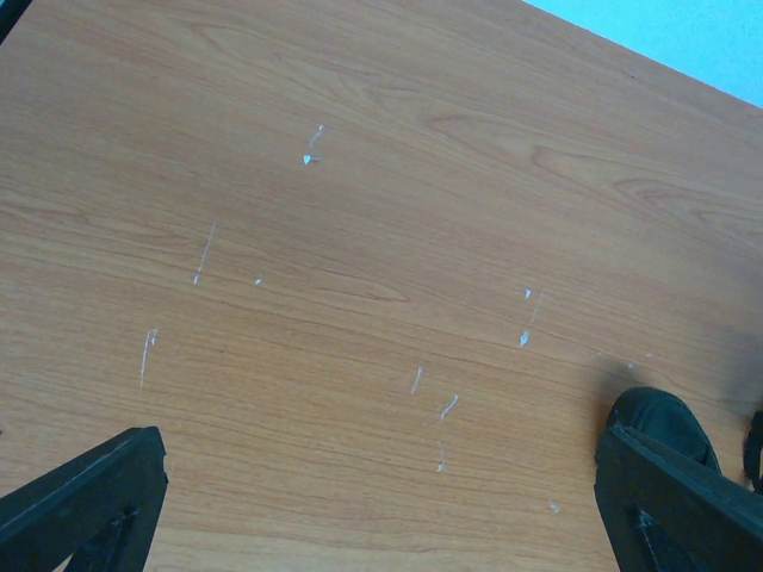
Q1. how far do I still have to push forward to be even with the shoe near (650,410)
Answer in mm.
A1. roughly 187 millimeters

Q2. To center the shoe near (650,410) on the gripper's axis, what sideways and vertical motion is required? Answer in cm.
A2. right: 18.9 centimeters, then down: 14.2 centimeters

